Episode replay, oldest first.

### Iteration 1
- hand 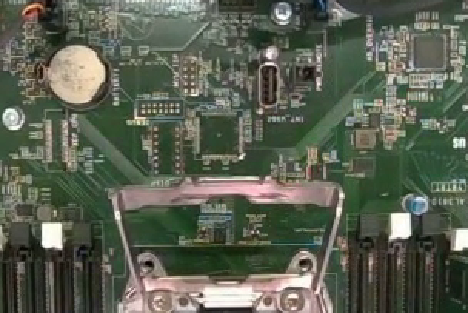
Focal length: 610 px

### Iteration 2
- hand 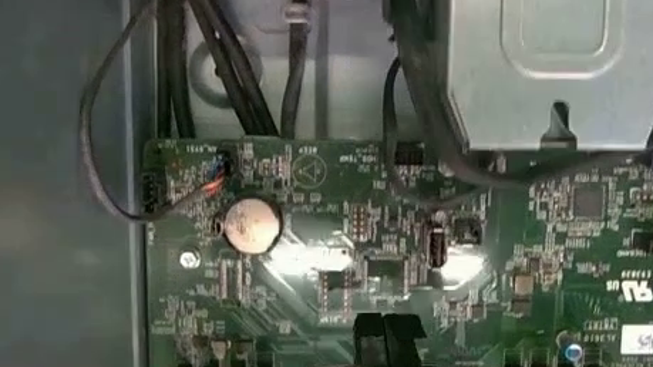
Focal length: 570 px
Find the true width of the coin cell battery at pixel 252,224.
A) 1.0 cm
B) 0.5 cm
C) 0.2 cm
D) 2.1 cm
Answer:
D
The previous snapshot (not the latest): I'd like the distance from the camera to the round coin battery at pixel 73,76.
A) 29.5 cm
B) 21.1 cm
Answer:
B
